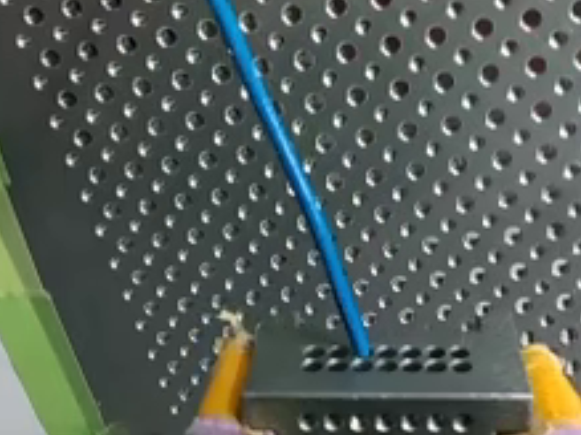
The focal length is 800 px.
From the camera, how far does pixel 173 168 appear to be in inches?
16.03

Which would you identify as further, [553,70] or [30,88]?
[30,88]

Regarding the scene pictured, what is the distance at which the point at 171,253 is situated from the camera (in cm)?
42.7

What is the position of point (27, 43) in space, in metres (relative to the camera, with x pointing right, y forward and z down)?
(-0.122, 0.397, -0.081)

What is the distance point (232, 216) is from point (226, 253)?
2.2cm

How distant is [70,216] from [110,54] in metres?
0.094

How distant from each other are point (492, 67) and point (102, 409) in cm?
30.9

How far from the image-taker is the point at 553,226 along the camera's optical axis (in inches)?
14.56

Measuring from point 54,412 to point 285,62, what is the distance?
275mm

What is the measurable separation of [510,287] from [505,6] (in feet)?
0.447

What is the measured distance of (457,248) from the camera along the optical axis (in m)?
0.383

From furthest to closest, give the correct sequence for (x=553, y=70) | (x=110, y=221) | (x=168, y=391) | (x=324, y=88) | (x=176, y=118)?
(x=168, y=391)
(x=110, y=221)
(x=176, y=118)
(x=324, y=88)
(x=553, y=70)

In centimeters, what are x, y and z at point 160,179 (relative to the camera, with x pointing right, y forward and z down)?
(-6.4, 40.8, -1.9)

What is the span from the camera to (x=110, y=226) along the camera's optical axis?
1.409ft

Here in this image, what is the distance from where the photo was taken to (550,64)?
0.333 m

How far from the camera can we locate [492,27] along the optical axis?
1.103 feet

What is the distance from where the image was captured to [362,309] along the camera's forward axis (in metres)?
0.414

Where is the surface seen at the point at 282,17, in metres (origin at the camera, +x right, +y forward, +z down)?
(-0.003, 0.355, -0.087)

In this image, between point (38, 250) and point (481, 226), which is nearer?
point (481, 226)

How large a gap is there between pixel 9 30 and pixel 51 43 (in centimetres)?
2.1

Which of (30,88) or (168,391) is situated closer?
(30,88)

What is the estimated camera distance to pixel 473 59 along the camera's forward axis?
13.44 inches

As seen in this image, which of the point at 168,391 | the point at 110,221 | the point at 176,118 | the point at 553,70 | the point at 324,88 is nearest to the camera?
the point at 553,70
